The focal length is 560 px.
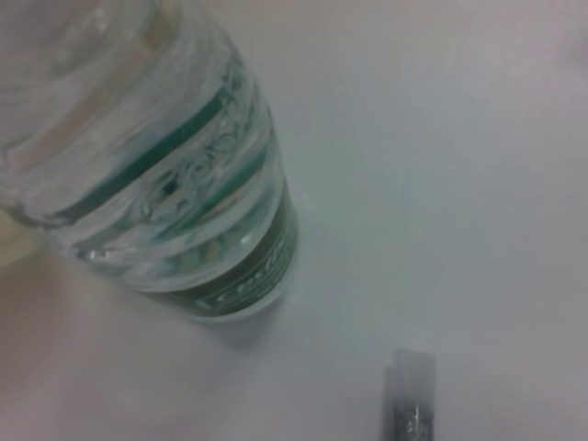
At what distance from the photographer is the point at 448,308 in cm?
21.5

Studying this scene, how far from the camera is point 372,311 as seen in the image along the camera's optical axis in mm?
218

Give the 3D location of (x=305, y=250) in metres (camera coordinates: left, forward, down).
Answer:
(-0.007, 0.227, 0.011)

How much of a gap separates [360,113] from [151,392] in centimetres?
14.2

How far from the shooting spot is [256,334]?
0.220m

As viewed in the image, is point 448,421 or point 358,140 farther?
point 358,140

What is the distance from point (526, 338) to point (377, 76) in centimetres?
12.2

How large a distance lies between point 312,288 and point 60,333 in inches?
4.07

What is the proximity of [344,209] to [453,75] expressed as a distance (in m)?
0.074

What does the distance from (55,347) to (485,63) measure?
21.3 cm

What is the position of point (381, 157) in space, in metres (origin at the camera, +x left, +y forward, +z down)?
(-0.039, 0.233, -0.027)

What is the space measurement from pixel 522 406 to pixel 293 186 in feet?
0.390

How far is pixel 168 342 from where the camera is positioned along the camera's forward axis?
0.222m

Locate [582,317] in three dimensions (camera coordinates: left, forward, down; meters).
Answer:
(-0.109, 0.208, 0.035)

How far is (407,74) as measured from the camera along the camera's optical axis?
24.2 centimetres

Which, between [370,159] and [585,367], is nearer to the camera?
[585,367]

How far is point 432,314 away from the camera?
8.47 inches

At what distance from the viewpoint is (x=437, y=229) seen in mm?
223

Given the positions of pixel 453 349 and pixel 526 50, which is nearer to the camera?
pixel 453 349

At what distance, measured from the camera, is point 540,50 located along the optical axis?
9.38 inches

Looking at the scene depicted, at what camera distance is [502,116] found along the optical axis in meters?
0.232
